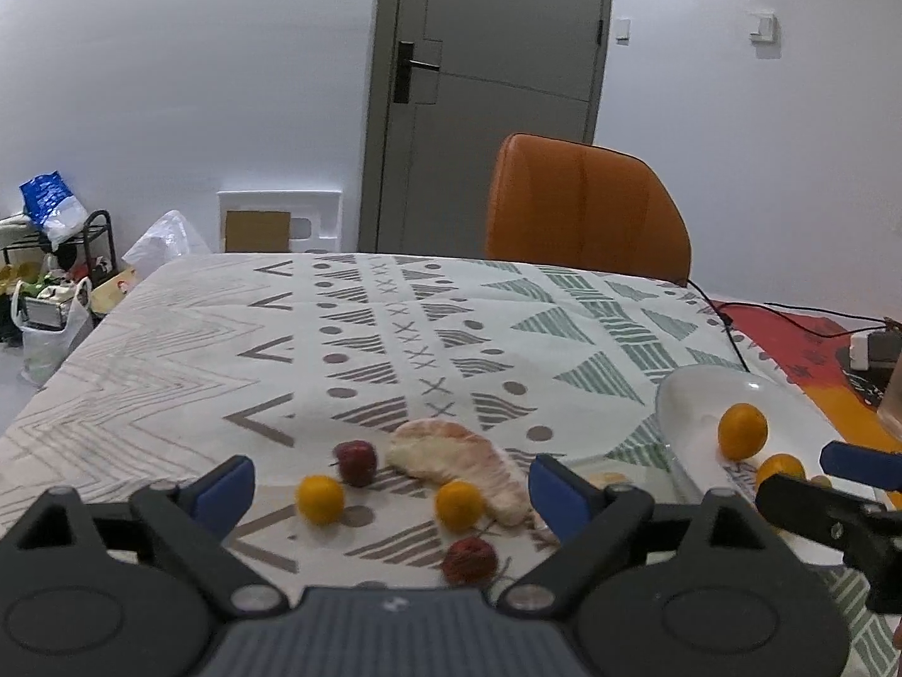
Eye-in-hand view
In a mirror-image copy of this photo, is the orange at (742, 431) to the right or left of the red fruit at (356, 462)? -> Left.
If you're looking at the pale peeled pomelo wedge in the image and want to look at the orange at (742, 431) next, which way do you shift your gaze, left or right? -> Right.
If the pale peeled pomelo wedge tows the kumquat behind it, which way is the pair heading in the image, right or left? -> Right.
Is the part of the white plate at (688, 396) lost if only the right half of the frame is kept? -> No.
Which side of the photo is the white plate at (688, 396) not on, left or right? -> Left.
